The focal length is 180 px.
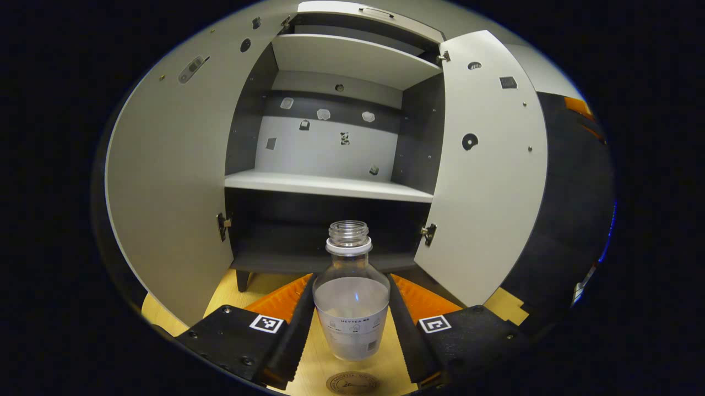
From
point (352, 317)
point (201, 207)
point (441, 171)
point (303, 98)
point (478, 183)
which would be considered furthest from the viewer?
point (303, 98)

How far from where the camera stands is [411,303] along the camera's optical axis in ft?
0.293

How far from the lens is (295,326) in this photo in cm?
6.6

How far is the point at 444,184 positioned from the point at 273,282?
499 millimetres

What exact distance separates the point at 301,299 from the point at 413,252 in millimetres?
382

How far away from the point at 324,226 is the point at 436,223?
1.087ft

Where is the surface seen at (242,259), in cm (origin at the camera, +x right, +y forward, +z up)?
(-23.1, 29.8, -13.9)

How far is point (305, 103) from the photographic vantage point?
0.495 metres

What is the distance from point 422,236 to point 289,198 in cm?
40.5

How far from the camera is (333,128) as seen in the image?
547 mm

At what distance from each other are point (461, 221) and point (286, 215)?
1.611 ft

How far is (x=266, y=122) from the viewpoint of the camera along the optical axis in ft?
1.593

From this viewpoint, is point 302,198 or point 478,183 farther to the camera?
point 302,198

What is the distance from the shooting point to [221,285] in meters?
0.315

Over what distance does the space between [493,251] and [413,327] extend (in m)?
0.241

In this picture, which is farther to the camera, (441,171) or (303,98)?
(303,98)

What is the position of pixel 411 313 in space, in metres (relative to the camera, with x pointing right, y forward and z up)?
(0.034, 0.077, -0.073)

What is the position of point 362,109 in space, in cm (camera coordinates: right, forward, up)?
(3.7, 54.5, 36.8)

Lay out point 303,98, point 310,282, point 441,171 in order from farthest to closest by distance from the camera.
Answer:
1. point 303,98
2. point 441,171
3. point 310,282

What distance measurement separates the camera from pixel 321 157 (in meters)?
0.572

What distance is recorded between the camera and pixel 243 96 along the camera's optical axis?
256 mm

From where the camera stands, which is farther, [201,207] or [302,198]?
[302,198]

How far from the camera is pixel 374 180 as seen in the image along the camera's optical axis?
0.643 metres
